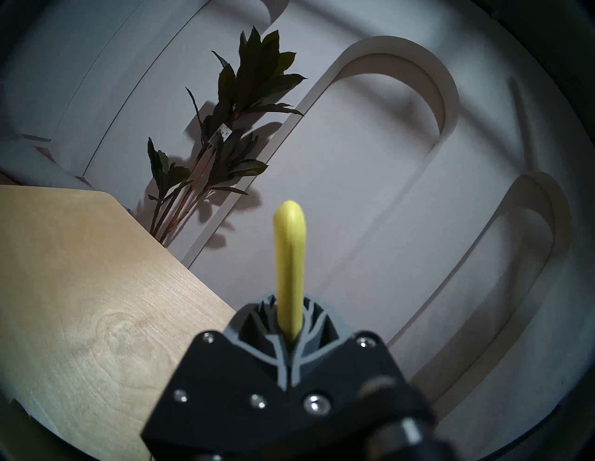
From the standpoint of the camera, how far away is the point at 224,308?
14.65 inches

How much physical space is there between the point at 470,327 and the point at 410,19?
83.43 inches

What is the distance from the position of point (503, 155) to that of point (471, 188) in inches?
13.08

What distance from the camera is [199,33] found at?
4.893ft

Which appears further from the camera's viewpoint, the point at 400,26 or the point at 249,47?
the point at 400,26

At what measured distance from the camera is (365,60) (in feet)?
4.548

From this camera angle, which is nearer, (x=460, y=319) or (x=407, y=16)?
(x=407, y=16)

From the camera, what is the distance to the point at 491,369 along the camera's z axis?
1.205 metres

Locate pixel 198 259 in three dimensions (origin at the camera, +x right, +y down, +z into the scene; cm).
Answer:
(-67.0, 22.0, 159.3)

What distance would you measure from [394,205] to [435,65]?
3.130 ft

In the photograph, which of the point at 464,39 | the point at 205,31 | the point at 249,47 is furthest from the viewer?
the point at 205,31

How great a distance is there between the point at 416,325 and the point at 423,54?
178.0 centimetres

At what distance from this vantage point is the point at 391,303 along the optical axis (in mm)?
1267

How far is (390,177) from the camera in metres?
1.404

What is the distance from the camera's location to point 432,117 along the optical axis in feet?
4.460

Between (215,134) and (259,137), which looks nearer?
(215,134)

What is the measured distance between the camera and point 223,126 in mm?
1131

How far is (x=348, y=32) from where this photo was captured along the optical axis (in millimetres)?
1199

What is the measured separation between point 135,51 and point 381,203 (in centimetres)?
209.2

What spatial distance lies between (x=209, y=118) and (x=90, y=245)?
1.174 meters

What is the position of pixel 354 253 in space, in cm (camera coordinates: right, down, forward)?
(36.2, 14.7, 130.6)

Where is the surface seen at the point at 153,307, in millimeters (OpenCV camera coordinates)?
(-178, 101, 273)

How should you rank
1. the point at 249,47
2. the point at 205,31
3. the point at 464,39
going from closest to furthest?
the point at 249,47
the point at 464,39
the point at 205,31
